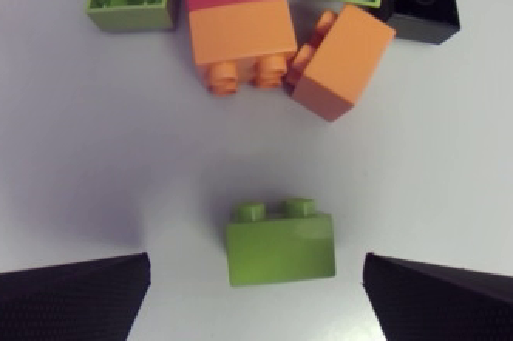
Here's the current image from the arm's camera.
Which of the green duplo brick located at [280, 246] or the lime-green brick located at [132, 3] would come nearer the other if slid leftward in the camera's view?
A: the green duplo brick B: the lime-green brick
A
With pixel x growing to the right, is the x of the green duplo brick located at [280, 246] minus the x of the lime-green brick located at [132, 3] positive or negative?
A: positive B: negative
A
